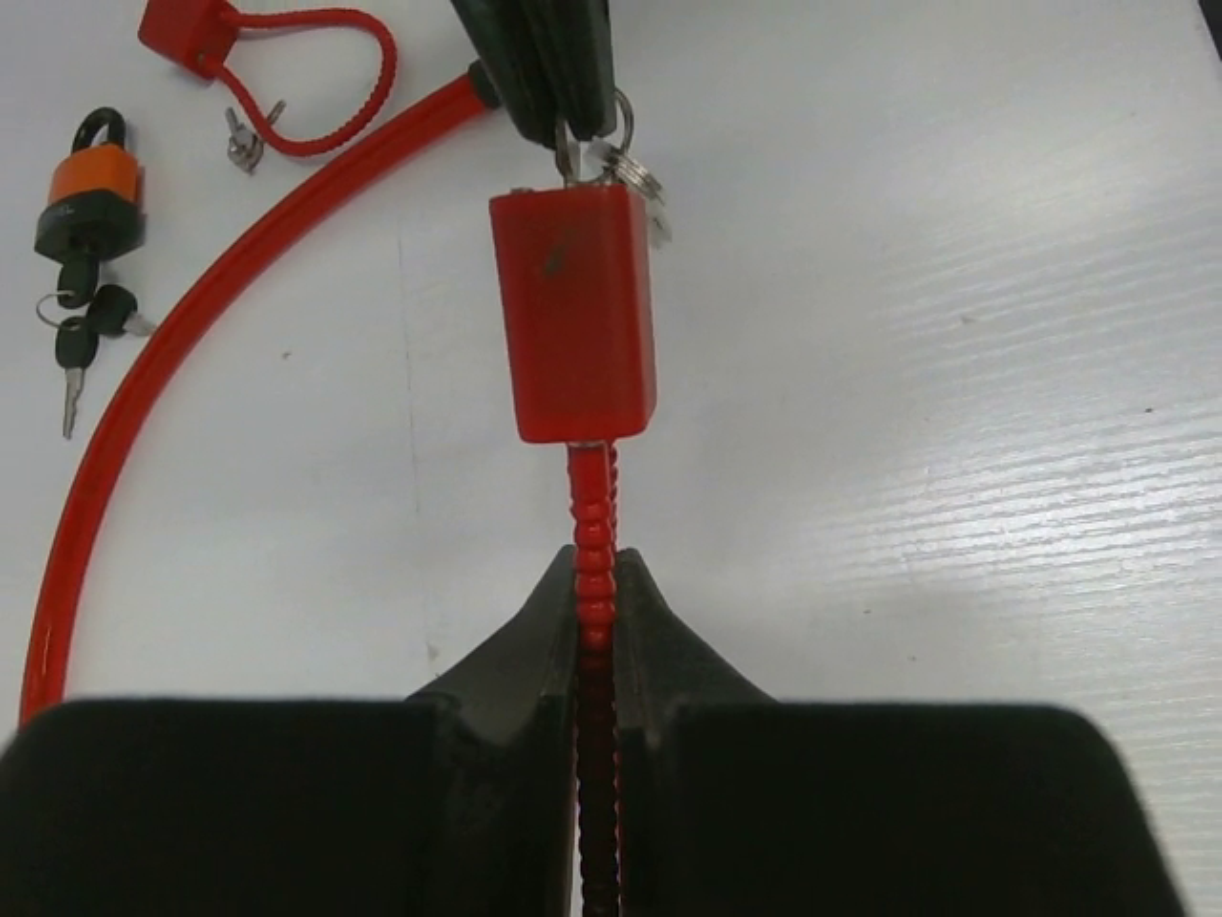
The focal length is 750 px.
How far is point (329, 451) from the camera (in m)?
0.26
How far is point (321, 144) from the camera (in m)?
0.28
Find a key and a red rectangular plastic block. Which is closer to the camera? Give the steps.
Key: at (111, 316), depth ≈ 31.6 cm
Red rectangular plastic block: at (569, 243), depth ≈ 8.7 cm
Compare the depths: 8.7 < 31.6
Closer to the camera: red rectangular plastic block
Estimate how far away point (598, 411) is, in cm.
9.3
